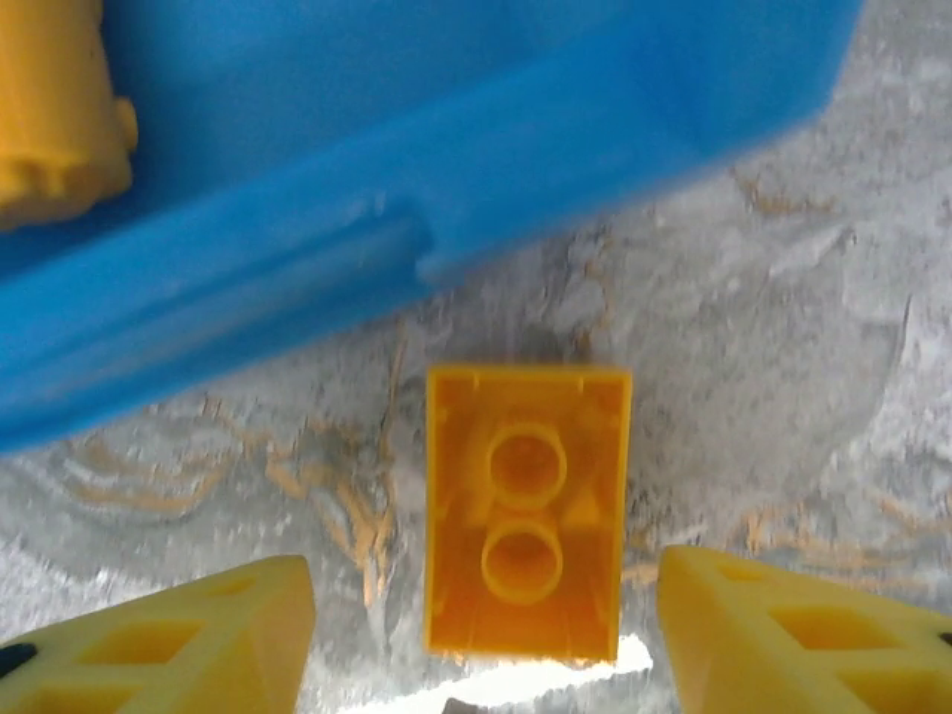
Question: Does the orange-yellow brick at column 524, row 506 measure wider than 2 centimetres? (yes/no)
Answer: yes

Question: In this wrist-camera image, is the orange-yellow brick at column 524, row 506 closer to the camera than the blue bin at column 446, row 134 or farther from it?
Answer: farther

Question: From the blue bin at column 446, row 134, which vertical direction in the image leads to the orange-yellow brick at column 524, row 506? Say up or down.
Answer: down

